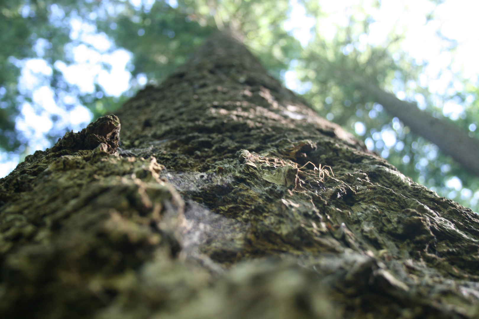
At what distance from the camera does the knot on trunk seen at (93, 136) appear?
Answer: about 33.5 cm
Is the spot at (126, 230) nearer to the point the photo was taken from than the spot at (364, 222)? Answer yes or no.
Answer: yes
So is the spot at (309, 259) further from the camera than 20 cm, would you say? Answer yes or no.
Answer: yes
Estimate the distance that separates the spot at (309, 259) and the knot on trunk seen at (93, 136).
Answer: about 26.6 cm
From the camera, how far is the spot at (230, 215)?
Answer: about 29.3 cm
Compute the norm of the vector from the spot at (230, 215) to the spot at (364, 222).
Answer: about 13.1 cm
